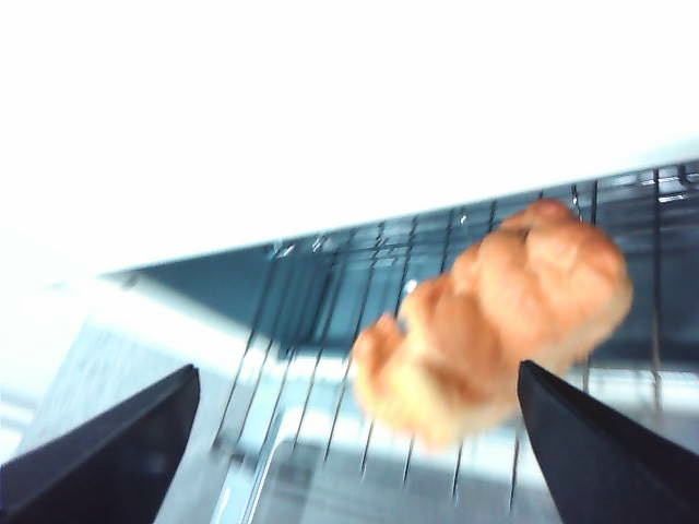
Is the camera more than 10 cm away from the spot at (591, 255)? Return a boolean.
True
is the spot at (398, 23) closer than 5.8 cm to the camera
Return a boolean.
False
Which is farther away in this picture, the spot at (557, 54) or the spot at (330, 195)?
The spot at (330, 195).
